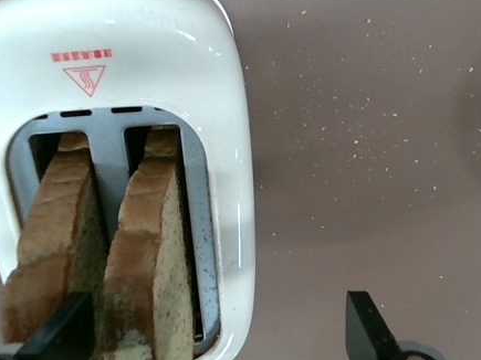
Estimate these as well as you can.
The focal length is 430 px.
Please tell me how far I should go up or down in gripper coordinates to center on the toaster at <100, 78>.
0.085 m up.
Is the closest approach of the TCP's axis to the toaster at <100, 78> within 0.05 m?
No.
